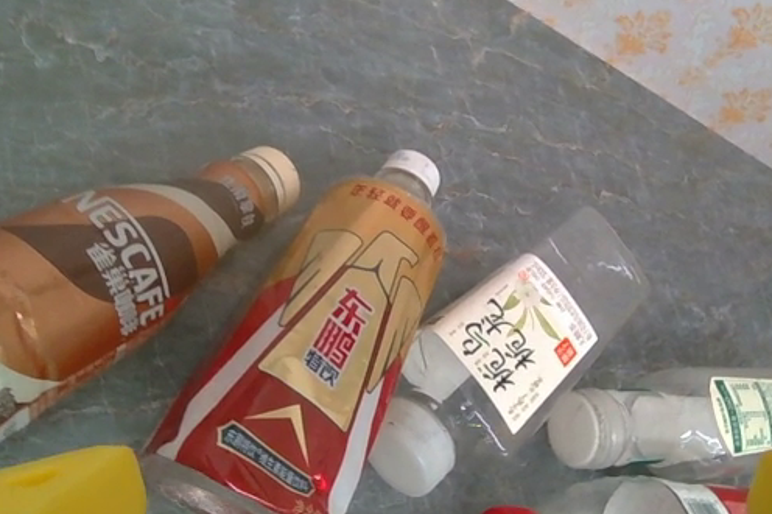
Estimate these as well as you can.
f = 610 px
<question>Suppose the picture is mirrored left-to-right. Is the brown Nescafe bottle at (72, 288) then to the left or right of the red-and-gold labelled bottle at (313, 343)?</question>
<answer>right</answer>
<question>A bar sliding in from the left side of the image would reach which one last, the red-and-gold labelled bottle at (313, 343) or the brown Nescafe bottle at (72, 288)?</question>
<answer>the red-and-gold labelled bottle</answer>
